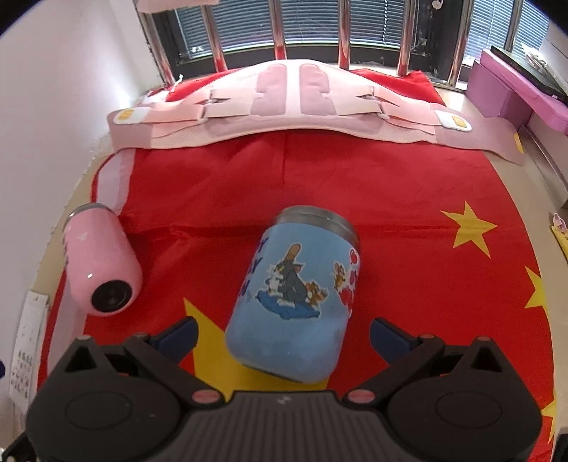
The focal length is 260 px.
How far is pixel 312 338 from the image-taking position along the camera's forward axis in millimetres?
151

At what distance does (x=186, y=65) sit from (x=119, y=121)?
0.834 feet

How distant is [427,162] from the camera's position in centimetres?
30.7

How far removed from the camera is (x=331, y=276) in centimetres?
16.7

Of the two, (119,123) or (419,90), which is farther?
(419,90)

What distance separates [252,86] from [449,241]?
386 mm

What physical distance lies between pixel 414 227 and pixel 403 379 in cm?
23.4

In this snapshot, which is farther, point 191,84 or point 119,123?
point 191,84

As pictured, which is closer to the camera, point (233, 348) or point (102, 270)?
point (233, 348)

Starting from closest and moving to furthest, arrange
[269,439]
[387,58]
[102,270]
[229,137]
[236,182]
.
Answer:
1. [269,439]
2. [102,270]
3. [236,182]
4. [229,137]
5. [387,58]

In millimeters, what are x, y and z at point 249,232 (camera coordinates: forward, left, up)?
(272, 39, 25)

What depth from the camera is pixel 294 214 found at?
0.190m

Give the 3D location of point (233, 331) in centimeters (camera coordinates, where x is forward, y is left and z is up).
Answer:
(16.6, 3.4, -4.9)

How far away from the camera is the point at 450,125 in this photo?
344mm

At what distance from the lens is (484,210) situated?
10.30 inches

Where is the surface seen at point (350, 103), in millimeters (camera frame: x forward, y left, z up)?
(350, -99, 238)

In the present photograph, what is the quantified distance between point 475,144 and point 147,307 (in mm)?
518

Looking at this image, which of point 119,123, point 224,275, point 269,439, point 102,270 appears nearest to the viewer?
point 269,439

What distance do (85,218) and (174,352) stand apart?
219 millimetres

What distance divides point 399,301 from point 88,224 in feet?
1.044

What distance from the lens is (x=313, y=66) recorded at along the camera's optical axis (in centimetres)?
39.4

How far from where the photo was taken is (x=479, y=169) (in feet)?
0.966

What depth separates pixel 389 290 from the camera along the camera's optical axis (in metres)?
0.232
